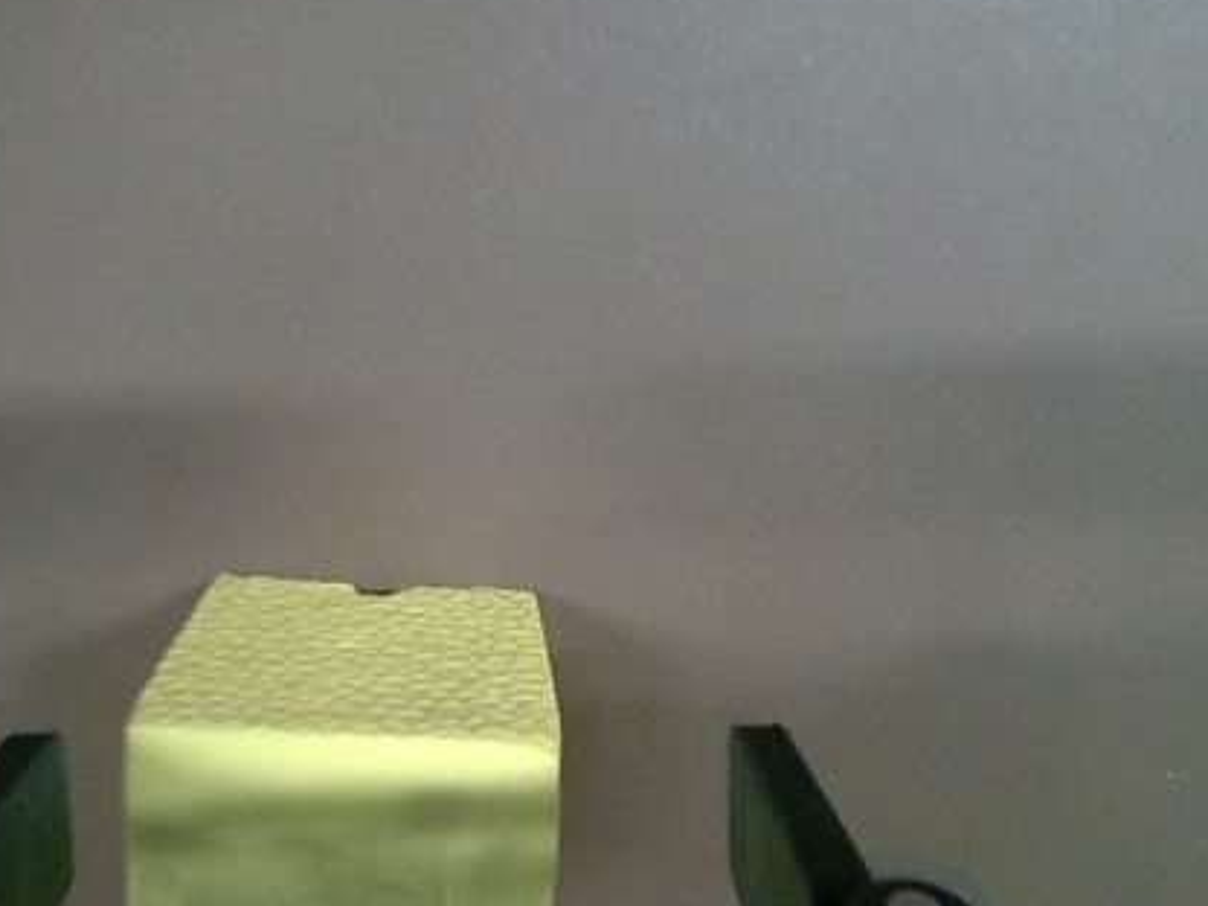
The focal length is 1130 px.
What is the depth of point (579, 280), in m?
0.200
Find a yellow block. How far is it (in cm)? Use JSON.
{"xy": [344, 750], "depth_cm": 14.5}
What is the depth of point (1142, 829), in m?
0.215
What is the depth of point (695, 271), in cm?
20.0
